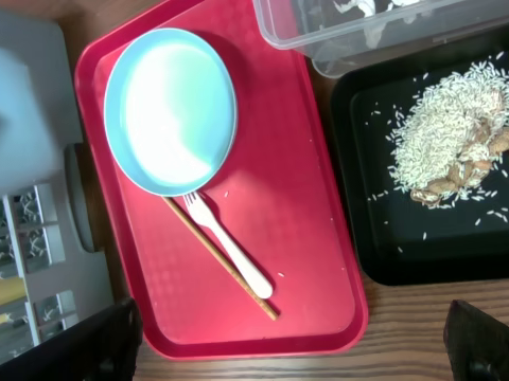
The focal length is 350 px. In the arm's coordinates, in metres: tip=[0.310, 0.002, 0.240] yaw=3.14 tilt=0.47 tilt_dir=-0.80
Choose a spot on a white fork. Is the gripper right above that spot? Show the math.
White fork: at (200, 212)
Where the gripper would land: (381, 202)
Offset right in the picture ≈ -0.200 m
Offset up in the picture ≈ -0.021 m
Picture right, in the arm's axes = (cos(yaw), sin(yaw)) = (cos(3.14), sin(3.14)) = (-1.000, 0.002)
Picture up, in the arm's axes = (-sin(yaw), cos(yaw)) = (-0.002, -1.000)
Move = offset right × picture right + offset up × picture up = -0.200 × (-1.000, 0.002) + (-0.021) × (-0.002, -1.000) = (0.200, 0.021) m
Goal = tip + move = (0.310, 0.002) + (0.200, 0.021) = (0.510, 0.023) m
Length of the move = √(0.200² + 0.021²) = 0.201 m
Lined up (within 0.02 m)? 0.201 ≥ 0.02, so no
